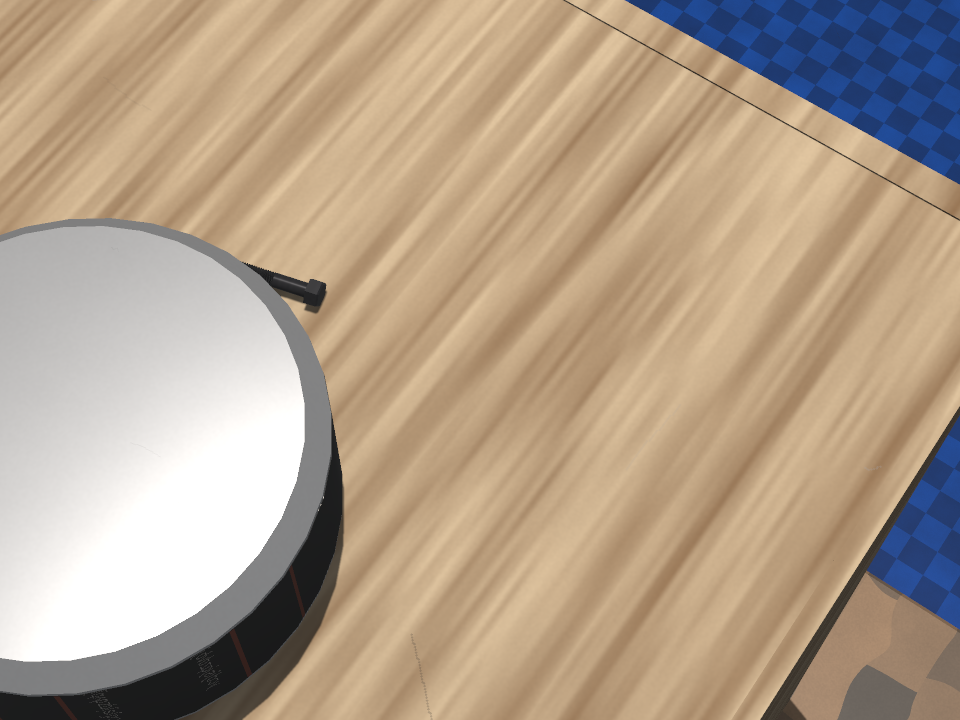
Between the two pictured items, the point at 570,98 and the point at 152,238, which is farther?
the point at 570,98

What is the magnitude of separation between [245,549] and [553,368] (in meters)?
0.079

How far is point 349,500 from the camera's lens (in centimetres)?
31.4

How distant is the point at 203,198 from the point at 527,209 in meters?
0.064

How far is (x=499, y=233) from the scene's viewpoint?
0.339 m

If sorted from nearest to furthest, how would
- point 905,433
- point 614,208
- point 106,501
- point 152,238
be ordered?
point 106,501, point 152,238, point 905,433, point 614,208

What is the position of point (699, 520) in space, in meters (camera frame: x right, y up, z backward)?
(0.039, -0.029, -0.312)

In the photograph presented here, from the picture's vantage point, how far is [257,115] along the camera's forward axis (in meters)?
0.351

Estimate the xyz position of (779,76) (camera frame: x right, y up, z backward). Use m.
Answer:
(0.286, 0.271, -1.661)

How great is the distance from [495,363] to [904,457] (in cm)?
7.7

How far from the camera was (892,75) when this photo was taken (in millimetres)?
1662

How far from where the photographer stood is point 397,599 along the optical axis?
30.5cm

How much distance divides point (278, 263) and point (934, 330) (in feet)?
0.413

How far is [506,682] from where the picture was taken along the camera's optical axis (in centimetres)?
29.9

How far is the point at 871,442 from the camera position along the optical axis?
0.319m

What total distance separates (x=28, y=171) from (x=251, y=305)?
0.259 ft

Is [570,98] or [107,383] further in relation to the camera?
[570,98]

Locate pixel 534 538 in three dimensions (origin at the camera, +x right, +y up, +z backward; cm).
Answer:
(1.0, -3.2, -31.1)

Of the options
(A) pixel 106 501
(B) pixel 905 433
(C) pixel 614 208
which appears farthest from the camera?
(C) pixel 614 208

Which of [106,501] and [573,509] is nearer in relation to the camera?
[106,501]

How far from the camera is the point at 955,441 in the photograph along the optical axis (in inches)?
58.75

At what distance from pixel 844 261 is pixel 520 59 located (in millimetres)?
78

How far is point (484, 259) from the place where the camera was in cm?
33.6
